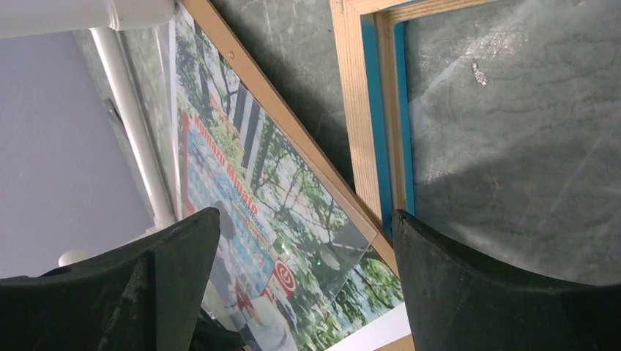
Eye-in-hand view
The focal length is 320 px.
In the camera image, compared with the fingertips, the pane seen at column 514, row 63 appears higher.
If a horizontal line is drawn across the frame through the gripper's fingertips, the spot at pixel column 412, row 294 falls below it.
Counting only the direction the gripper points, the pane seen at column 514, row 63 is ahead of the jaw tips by 0.013 m.
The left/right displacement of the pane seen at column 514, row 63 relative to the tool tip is 0.071 m right.
